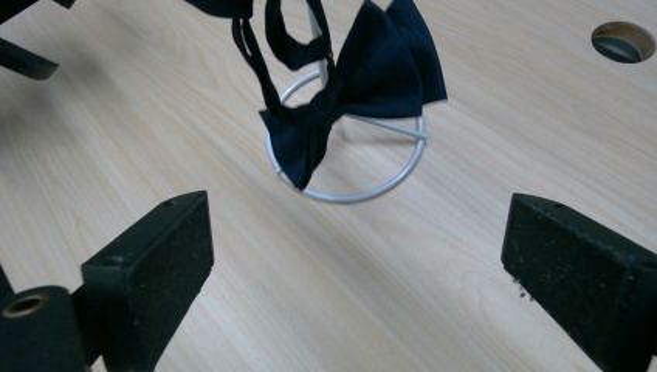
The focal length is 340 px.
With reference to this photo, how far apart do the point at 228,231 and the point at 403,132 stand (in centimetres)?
16.3

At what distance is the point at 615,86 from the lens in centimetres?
27.7

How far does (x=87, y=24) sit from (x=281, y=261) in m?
0.380

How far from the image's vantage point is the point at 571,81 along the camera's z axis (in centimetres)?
28.4

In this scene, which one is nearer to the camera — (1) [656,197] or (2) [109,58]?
(1) [656,197]

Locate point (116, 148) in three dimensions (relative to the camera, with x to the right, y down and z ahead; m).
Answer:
(-0.200, -0.036, 0.318)

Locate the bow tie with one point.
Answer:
[364,76]

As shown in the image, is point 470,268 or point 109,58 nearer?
point 470,268

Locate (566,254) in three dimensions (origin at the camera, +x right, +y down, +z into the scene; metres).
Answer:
(0.052, 0.015, 0.073)

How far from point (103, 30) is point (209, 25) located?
134 millimetres

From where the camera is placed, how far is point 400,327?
227 millimetres

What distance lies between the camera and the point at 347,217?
262 millimetres

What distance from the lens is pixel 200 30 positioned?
0.367m

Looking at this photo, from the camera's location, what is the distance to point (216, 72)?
34.0cm

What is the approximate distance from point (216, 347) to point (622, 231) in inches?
11.63

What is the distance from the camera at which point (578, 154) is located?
0.846 feet

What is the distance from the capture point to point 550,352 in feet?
0.691

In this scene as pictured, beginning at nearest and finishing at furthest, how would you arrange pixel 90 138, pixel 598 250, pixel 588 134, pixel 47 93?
pixel 598 250, pixel 588 134, pixel 90 138, pixel 47 93
